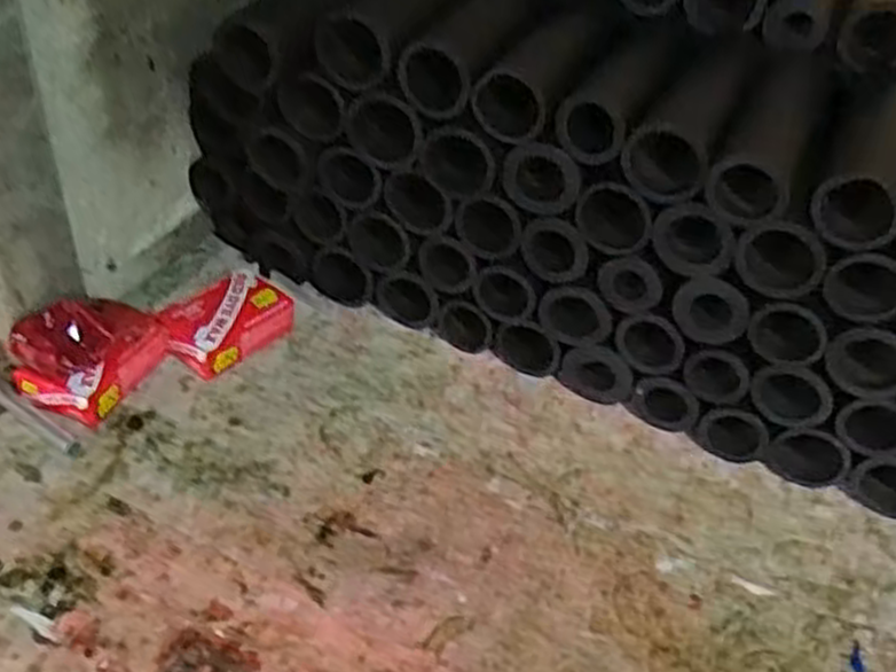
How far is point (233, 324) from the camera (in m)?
0.703
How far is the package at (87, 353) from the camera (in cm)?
65.5
